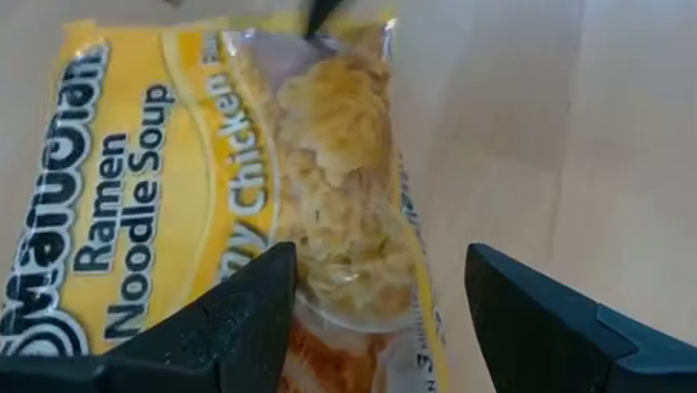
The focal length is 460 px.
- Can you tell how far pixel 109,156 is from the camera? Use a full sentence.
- From the lens, pixel 109,156 is about 13.5 centimetres away.
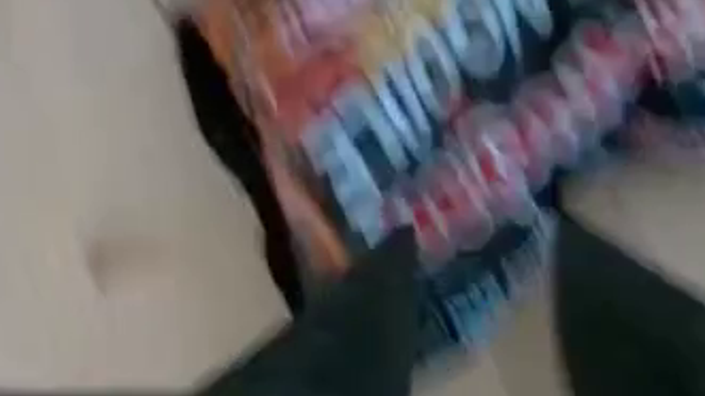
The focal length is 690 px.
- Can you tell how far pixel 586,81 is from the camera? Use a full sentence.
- From the lens, pixel 586,81 is about 12.8 centimetres away.
